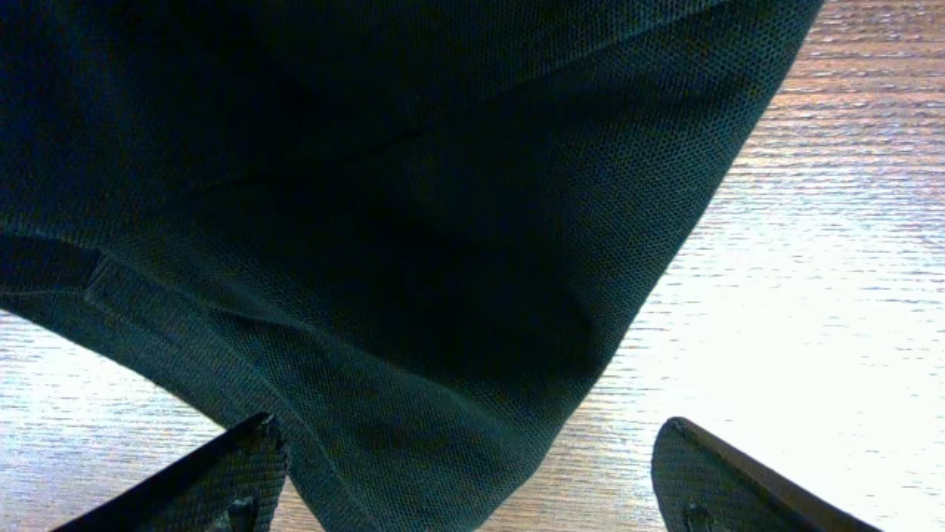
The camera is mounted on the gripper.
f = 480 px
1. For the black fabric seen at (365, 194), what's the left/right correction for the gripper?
Left by 0.023 metres
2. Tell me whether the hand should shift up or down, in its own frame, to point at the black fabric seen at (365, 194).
Up
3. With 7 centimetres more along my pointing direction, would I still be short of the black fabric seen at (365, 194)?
No
